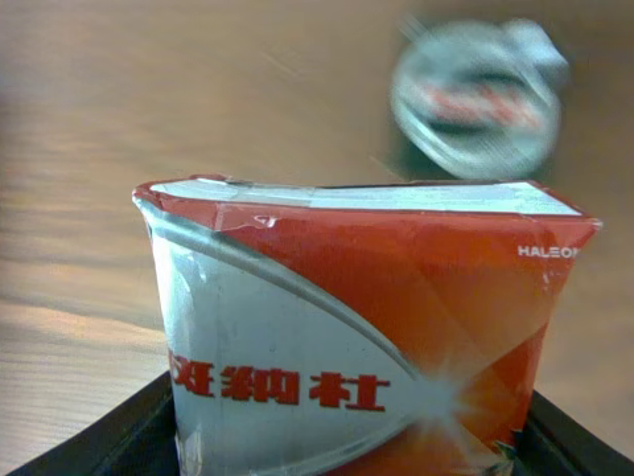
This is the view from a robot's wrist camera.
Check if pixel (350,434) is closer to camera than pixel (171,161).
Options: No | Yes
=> Yes
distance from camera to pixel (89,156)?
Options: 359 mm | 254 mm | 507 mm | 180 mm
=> 254 mm
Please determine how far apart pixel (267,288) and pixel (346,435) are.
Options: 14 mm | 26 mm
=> 26 mm
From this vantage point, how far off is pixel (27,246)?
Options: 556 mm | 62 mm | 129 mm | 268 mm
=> 268 mm
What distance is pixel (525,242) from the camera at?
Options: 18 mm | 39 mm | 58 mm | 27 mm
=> 58 mm
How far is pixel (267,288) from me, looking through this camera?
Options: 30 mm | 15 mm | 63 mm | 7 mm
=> 63 mm
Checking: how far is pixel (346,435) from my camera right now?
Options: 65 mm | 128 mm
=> 65 mm
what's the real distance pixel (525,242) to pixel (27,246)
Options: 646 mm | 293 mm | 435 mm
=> 293 mm
